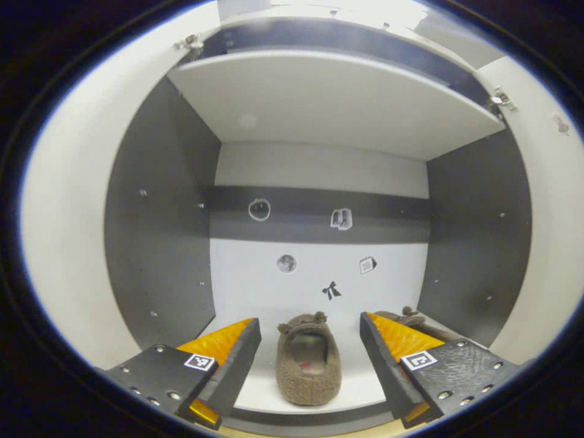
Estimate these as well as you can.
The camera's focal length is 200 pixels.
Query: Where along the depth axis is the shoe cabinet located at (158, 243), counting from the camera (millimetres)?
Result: 204
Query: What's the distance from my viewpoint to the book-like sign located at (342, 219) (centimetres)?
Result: 39.5
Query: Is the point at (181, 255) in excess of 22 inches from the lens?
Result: No.
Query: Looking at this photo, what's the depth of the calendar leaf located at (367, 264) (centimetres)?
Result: 39.4
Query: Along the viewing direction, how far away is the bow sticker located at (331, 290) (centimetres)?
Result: 38.7
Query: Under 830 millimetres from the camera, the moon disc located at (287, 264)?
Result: Yes.
